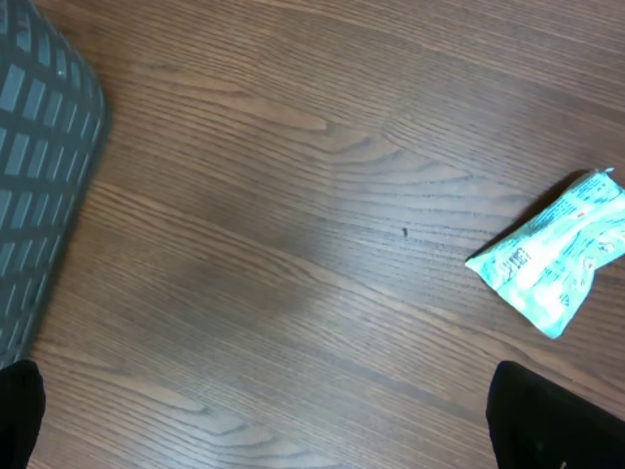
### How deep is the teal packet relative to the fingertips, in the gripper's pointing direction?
Looks like 223 mm.

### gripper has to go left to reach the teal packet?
No

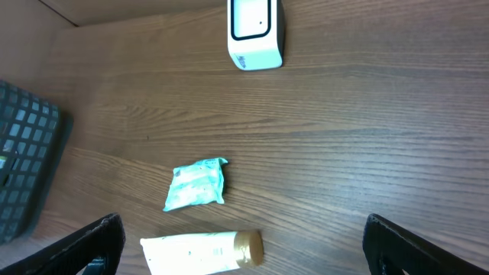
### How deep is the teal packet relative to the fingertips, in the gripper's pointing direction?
Looks like 273 mm.

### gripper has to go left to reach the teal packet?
Yes

